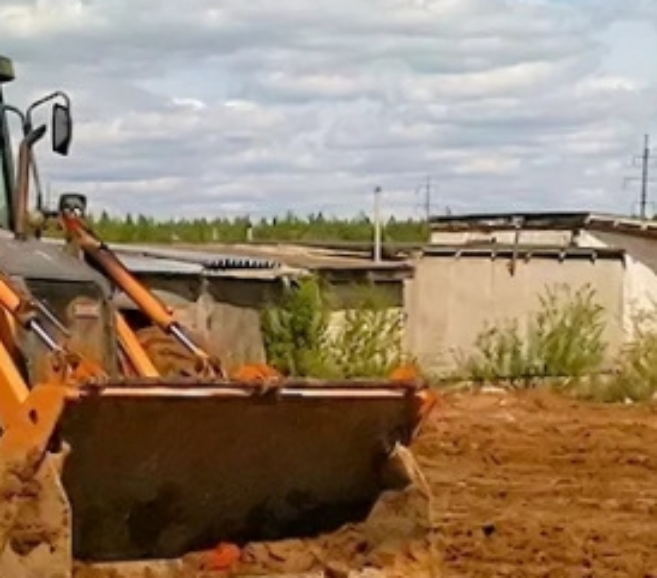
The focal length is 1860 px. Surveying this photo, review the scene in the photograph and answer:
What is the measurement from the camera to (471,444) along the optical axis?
17.6 metres

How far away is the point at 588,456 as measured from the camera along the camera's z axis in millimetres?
16638

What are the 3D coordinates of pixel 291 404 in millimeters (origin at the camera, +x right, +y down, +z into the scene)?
(-169, 525, 8488)

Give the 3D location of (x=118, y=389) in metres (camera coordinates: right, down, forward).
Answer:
(-0.86, 0.41, 7.63)

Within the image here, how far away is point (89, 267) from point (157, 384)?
72.7 inches

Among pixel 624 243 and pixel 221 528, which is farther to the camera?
pixel 624 243

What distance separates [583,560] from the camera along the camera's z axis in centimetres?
1034

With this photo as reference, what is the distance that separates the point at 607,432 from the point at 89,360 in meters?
11.2

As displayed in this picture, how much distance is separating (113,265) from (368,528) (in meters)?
1.96

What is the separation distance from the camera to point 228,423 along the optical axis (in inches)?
328

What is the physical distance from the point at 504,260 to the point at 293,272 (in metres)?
5.81

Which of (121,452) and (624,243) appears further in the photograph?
(624,243)

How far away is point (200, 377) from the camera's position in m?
8.67

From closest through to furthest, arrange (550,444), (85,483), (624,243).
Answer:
(85,483) < (550,444) < (624,243)

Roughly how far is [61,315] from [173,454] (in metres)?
0.98

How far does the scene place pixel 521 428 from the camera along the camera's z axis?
64.0 ft

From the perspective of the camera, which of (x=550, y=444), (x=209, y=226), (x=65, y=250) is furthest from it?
(x=209, y=226)

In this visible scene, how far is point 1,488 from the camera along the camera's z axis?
24.5ft

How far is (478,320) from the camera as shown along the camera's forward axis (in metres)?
29.6

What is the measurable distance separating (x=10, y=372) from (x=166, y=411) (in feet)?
2.33

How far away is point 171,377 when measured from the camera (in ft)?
28.2

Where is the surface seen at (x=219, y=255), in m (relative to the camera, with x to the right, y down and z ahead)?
(-1.77, -0.54, 30.15)

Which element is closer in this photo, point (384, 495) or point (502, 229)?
point (384, 495)
